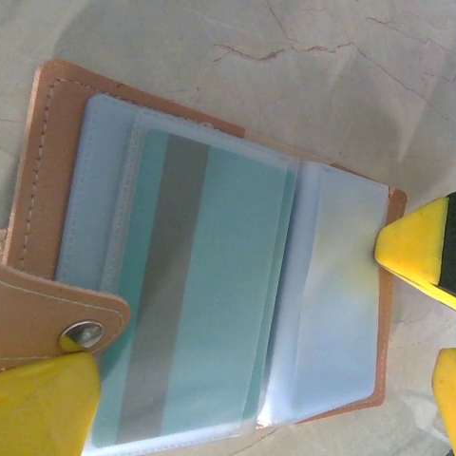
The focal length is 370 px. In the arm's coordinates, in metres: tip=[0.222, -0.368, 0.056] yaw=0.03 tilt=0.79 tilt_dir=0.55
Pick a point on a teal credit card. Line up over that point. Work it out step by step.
Teal credit card: at (210, 305)
Where the gripper would land: (208, 341)
Error right in the picture: about 0.001 m
Error up in the picture: about 0.011 m
Picture right, in the arm's axes = (cos(yaw), sin(yaw)) = (cos(0.03), sin(0.03)) = (1.000, 0.030)
Picture up, in the arm's axes = (-sin(yaw), cos(yaw)) = (-0.030, 1.000)
Move = error right * picture right + error up * picture up = 0.001 * (1.000, 0.030) + 0.011 * (-0.030, 1.000) = (0.001, 0.011) m
Target = tip + move = (0.222, -0.368) + (0.001, 0.011) = (0.223, -0.357) m
Length of the move = sqrt(0.001^2 + 0.011^2) = 0.011 m
Already lined up (within 0.02 m)? 0.011 < 0.02, so yes
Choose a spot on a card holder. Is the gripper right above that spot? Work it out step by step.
Card holder: at (44, 180)
Where the gripper would land: (208, 341)
Error right in the picture: about -0.040 m
Error up in the picture: about 0.047 m
Picture right, in the arm's axes = (cos(yaw), sin(yaw)) = (cos(0.03), sin(0.03)) = (1.000, 0.030)
Picture up, in the arm's axes = (-sin(yaw), cos(yaw)) = (-0.030, 1.000)
Move = error right * picture right + error up * picture up = -0.040 * (1.000, 0.030) + 0.047 * (-0.030, 1.000) = (-0.041, 0.046) m
Target = tip + move = (0.222, -0.368) + (-0.041, 0.046) = (0.181, -0.322) m
Length of the move = sqrt((-0.041)^2 + 0.046^2) = 0.062 m
Lined up (within 0.02 m)? 0.062 >= 0.02, so no
